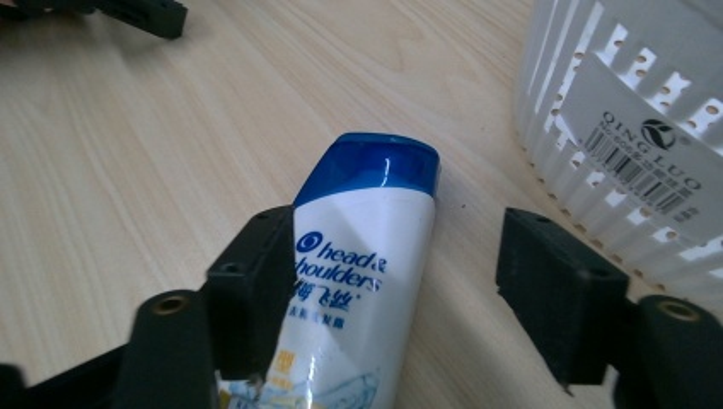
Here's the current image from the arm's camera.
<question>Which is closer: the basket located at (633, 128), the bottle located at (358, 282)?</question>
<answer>the basket</answer>
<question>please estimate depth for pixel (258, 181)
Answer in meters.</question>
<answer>approx. 0.177 m</answer>
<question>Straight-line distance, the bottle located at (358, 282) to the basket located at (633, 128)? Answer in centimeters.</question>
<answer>approx. 8.3 cm</answer>
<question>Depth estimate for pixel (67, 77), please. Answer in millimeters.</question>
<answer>approx. 229 mm</answer>
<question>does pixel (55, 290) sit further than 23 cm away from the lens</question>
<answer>nope</answer>
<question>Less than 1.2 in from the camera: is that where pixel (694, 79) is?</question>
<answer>nope</answer>
